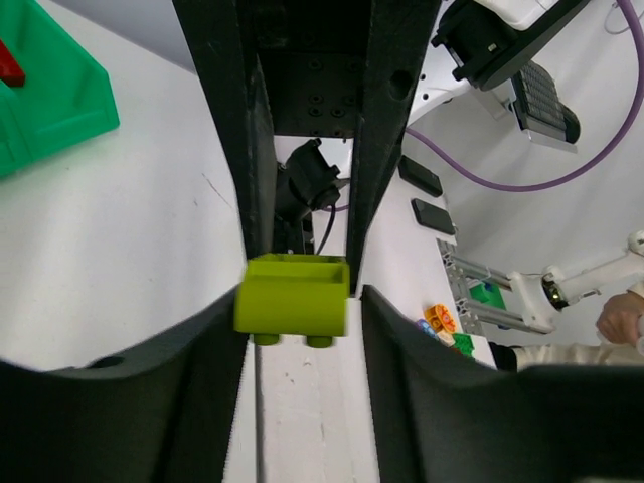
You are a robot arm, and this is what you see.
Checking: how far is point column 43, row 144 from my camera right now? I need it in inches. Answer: 16 inches
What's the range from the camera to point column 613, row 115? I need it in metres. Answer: 0.93 metres
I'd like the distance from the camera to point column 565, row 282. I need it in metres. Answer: 1.01 metres
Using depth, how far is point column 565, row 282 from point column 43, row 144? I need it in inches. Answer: 44 inches
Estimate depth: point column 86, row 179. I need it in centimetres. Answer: 46 centimetres
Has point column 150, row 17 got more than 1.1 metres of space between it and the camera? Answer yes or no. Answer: no
